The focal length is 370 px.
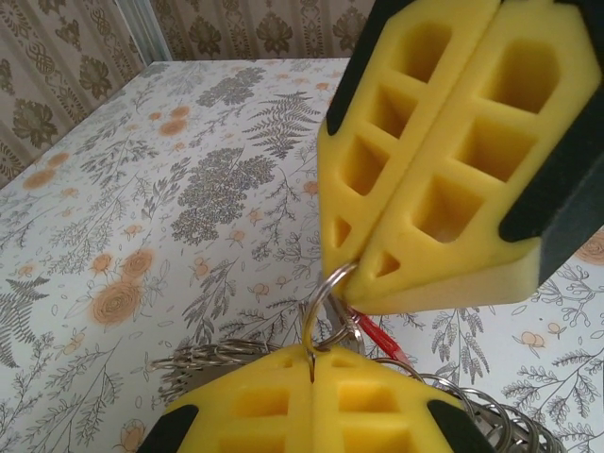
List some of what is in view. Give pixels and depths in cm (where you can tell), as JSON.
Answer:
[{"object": "floral table", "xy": [142, 189], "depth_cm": 42.7}, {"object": "keyring", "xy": [324, 300]}]

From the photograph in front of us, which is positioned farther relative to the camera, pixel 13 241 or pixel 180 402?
pixel 13 241

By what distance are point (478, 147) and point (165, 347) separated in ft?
0.920

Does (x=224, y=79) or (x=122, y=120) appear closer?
(x=122, y=120)

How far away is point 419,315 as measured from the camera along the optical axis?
0.273 meters

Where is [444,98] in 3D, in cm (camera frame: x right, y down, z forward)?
(2.4, -2.2, 6.4)

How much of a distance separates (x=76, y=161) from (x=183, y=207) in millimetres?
210

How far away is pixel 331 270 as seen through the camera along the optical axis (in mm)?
78

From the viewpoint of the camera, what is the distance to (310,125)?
1.540 ft

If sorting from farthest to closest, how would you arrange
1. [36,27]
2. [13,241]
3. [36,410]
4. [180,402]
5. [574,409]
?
[36,27]
[13,241]
[36,410]
[574,409]
[180,402]

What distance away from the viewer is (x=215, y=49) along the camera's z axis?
705mm

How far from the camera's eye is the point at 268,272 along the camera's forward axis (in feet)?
1.050

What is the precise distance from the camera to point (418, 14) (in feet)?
0.221

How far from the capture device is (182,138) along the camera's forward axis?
0.491 m

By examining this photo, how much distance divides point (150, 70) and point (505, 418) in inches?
28.70

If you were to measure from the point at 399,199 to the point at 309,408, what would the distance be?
0.040 m

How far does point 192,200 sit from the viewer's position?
401 mm

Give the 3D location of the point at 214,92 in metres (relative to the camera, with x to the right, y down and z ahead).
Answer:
(-0.142, -0.211, 0.573)
